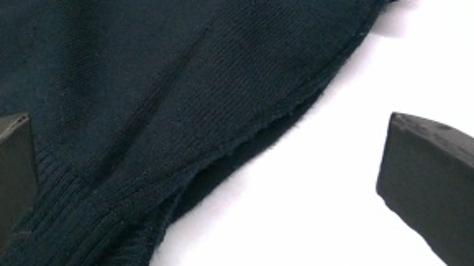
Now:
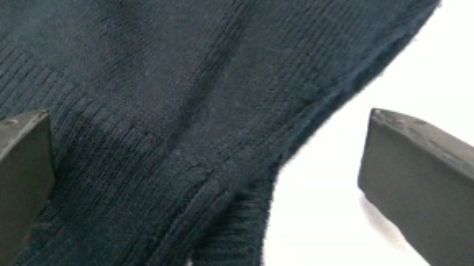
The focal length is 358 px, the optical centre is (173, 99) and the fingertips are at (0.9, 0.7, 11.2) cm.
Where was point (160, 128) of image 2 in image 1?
[87, 173]
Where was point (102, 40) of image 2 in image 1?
[59, 103]
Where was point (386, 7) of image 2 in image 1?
[268, 94]
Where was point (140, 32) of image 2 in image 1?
[89, 99]
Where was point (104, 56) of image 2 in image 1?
[58, 116]
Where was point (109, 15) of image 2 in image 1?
[68, 85]
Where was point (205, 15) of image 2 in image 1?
[133, 92]
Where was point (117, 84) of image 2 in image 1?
[64, 138]
